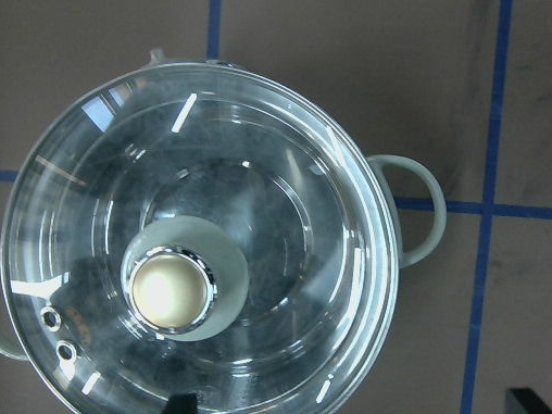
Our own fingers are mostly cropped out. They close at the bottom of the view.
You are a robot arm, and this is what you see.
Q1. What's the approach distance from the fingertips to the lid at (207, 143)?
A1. 192 millimeters.

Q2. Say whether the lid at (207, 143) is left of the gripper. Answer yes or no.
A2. Yes.

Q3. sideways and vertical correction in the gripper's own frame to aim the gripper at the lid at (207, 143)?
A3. 83 millimeters to the left, then 91 millimeters up.

